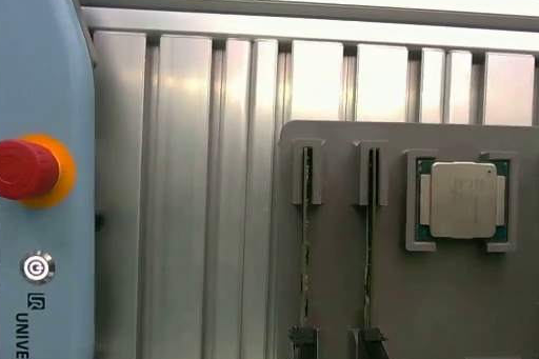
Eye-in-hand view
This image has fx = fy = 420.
| object width the square silver processor at 462,191 | 0.038 meters |
| sensor-to-square silver processor at 462,191 distance | 0.234 meters |
